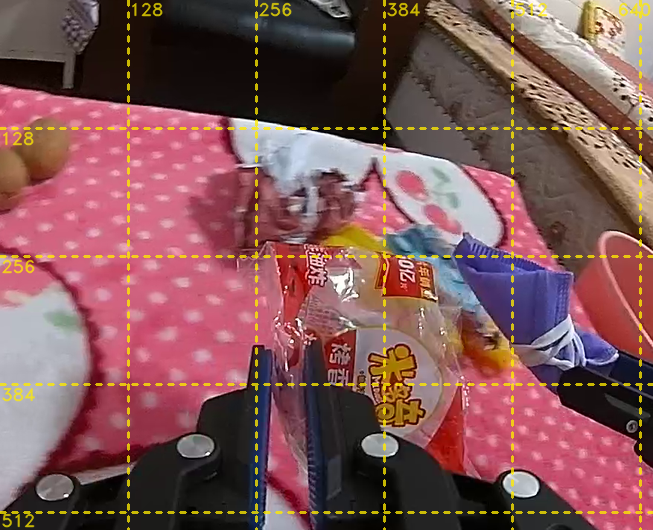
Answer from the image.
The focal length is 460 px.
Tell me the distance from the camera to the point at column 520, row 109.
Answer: 0.899 m
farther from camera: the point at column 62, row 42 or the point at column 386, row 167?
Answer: The point at column 62, row 42
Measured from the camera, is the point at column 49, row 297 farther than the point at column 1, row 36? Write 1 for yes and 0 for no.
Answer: 0
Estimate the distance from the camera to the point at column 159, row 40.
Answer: 1.018 m
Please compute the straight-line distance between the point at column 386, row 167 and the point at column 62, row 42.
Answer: 1.114 m
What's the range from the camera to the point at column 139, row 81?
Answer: 1.093 m
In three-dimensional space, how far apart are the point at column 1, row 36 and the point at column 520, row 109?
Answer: 1.370 m
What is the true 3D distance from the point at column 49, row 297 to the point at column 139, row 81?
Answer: 1.105 m
